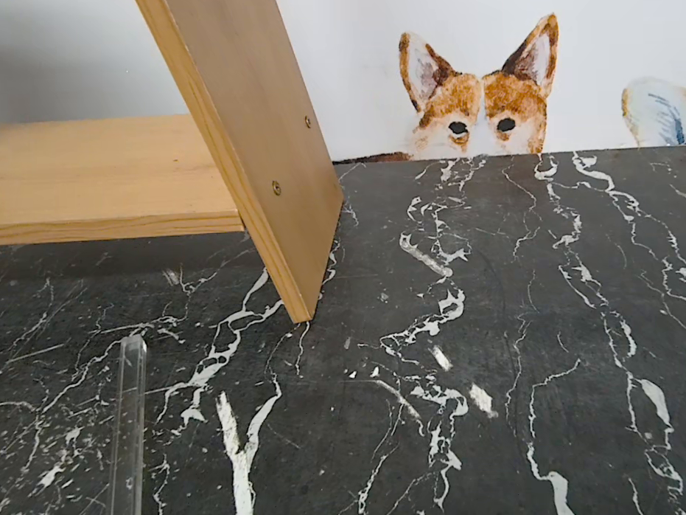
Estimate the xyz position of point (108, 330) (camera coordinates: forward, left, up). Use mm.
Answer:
(345, 138, -43)

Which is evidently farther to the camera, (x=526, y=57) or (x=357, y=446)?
(x=526, y=57)

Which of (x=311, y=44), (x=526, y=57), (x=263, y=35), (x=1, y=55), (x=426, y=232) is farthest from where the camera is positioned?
(x=1, y=55)

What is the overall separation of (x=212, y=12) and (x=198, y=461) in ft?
0.669

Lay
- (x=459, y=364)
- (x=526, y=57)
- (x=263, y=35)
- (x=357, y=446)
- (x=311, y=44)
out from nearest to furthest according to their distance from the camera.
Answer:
1. (x=357, y=446)
2. (x=459, y=364)
3. (x=263, y=35)
4. (x=526, y=57)
5. (x=311, y=44)

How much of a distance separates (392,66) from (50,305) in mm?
323

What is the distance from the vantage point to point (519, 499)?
19.5 centimetres

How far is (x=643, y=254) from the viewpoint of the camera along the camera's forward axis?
0.995ft

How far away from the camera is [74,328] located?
0.354 meters

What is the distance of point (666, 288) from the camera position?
27.3 centimetres

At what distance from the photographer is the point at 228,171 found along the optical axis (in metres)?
0.273

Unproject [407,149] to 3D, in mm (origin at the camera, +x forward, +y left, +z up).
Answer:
(514, -70, 103)

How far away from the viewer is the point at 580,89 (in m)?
0.446

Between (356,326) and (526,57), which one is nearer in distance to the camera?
(356,326)

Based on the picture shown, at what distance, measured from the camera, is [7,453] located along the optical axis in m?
0.282

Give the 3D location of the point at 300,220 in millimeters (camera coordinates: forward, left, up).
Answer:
(330, 23, 21)

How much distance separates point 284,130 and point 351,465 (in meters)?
0.200

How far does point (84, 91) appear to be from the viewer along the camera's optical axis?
548mm

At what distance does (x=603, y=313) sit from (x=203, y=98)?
0.239 m

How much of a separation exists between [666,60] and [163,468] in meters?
0.492

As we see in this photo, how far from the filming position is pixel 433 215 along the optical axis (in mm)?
390

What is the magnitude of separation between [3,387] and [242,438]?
151mm

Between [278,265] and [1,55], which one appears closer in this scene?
[278,265]
